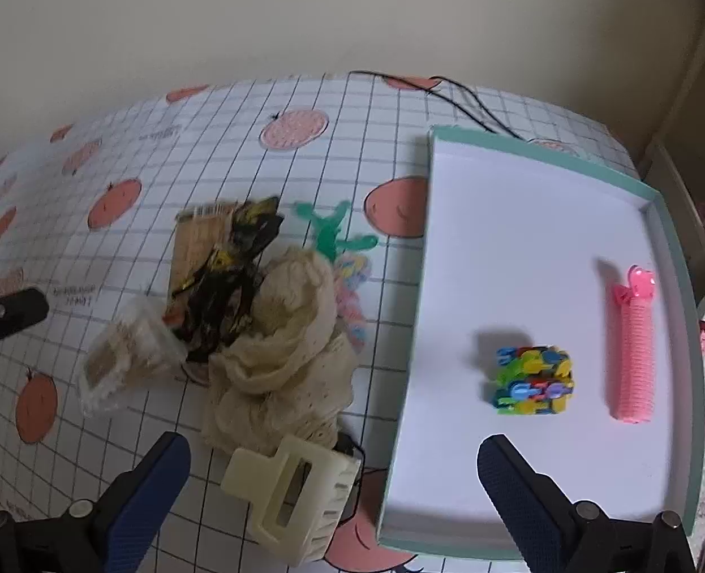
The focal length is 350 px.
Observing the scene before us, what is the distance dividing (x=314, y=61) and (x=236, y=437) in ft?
1.461

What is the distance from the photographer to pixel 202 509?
0.162 m

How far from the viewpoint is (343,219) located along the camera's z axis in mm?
256

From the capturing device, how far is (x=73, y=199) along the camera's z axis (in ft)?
1.021

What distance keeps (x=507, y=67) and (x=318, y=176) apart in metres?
0.303

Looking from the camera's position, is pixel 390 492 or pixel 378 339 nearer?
pixel 390 492

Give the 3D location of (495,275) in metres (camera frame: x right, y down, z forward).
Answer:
(0.097, -0.009, 0.223)

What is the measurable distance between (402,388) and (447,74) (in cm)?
39.6

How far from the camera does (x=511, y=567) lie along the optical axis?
13.7cm

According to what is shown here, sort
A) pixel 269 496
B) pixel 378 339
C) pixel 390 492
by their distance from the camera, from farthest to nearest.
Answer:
pixel 378 339 > pixel 390 492 > pixel 269 496

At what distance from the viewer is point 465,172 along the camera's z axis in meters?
0.270

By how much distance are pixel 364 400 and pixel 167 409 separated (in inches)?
5.05

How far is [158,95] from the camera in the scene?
1.284ft

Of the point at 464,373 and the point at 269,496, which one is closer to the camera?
the point at 269,496

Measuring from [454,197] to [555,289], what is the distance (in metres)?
0.103

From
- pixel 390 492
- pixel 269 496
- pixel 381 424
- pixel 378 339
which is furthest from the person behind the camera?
pixel 378 339

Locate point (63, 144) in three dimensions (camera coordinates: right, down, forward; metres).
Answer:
(-0.468, -0.261, 0.393)

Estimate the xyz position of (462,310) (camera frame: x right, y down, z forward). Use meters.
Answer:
(0.070, 0.014, 0.213)

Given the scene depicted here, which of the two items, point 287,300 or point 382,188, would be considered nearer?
point 287,300

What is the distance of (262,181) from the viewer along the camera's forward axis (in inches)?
11.12

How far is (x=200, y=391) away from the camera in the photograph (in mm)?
199

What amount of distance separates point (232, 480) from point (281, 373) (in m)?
0.055

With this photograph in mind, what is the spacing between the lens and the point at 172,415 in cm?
19.1
